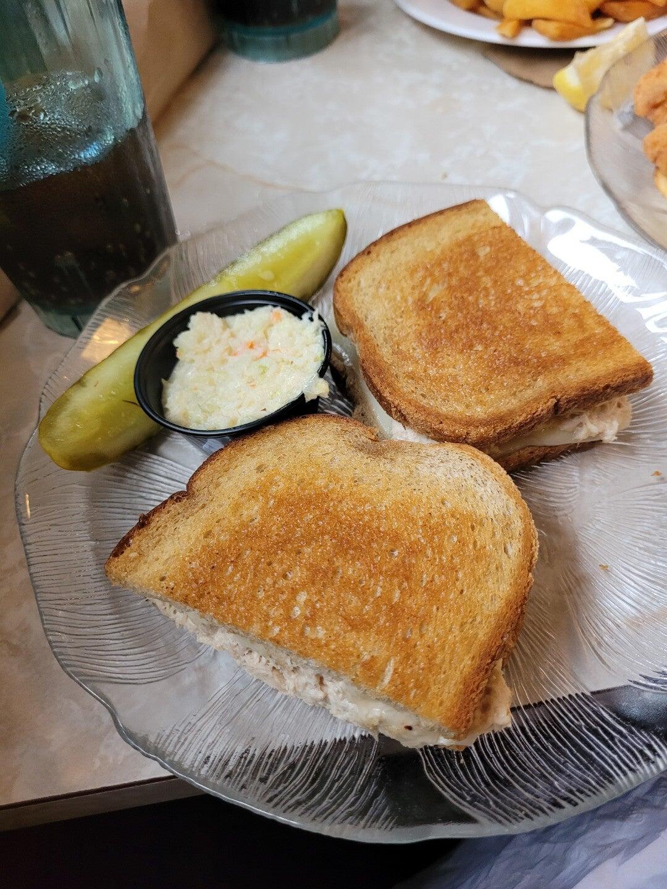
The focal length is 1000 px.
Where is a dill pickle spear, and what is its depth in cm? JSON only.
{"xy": [111, 381], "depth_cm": 33.8}
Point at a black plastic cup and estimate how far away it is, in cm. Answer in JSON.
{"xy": [167, 361], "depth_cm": 34.5}
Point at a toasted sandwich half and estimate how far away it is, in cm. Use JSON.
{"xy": [348, 574], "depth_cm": 28.9}
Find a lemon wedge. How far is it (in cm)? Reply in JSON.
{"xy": [596, 65], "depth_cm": 44.3}
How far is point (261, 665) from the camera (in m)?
0.293
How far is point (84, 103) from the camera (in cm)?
33.4
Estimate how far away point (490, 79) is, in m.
0.498
